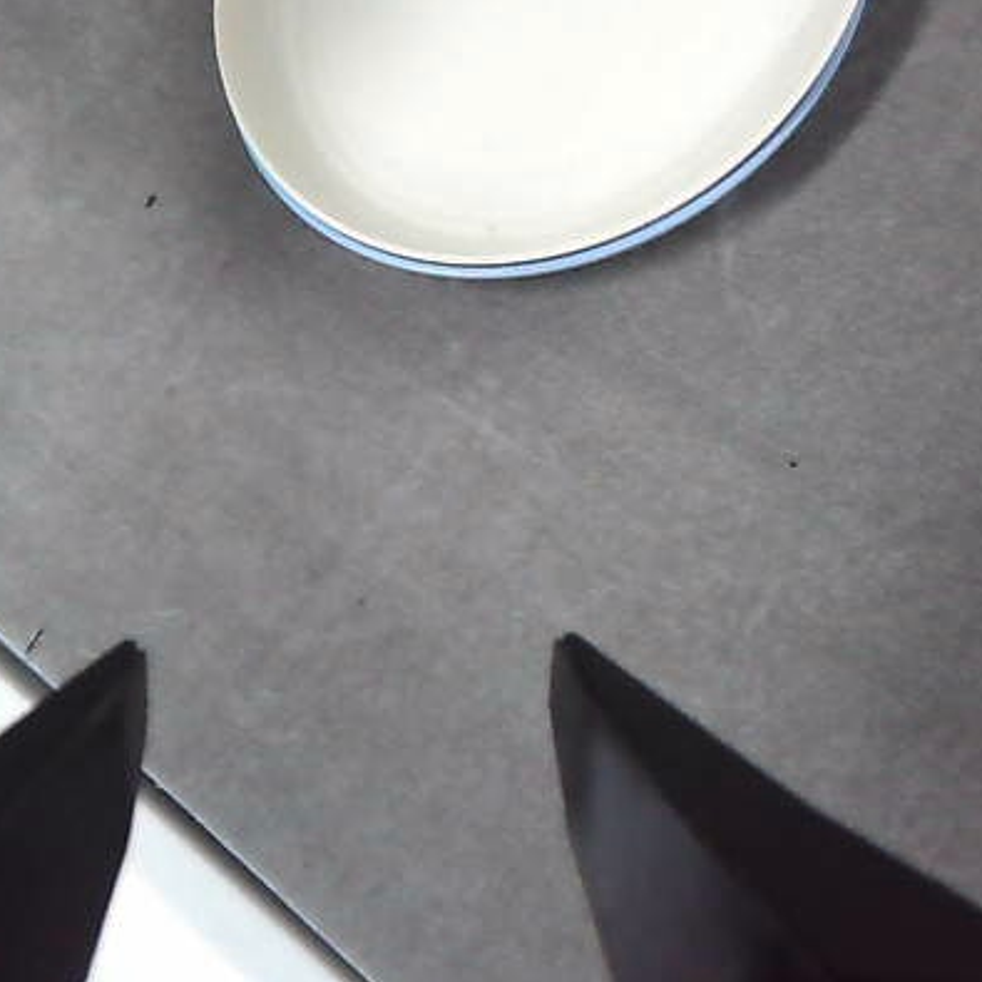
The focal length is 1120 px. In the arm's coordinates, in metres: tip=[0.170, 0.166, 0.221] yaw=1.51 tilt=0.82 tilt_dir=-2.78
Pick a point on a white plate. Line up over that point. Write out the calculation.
White plate: pixel (513, 36)
Going straight down, the gripper lands at: (643, 768)
Offset right in the picture ≈ -0.021 m
Offset up in the picture ≈ 0.224 m
Picture right, in the arm's axes = (cos(yaw), sin(yaw)) = (cos(1.51), sin(1.51)) = (0.061, 0.998)
Picture up, in the arm's axes = (-sin(yaw), cos(yaw)) = (-0.998, 0.061)
Move = offset right * picture right + offset up * picture up = -0.021 * (0.061, 0.998) + 0.224 * (-0.998, 0.061) = (-0.225, -0.007) m
Target = tip + move = (0.170, 0.166) + (-0.225, -0.007) = (-0.055, 0.159) m
Distance to move = sqrt((-0.225)^2 + (-0.007)^2) = 0.225 m
Lined up before moving (within 0.02 m)? 0.225 >= 0.02, so no
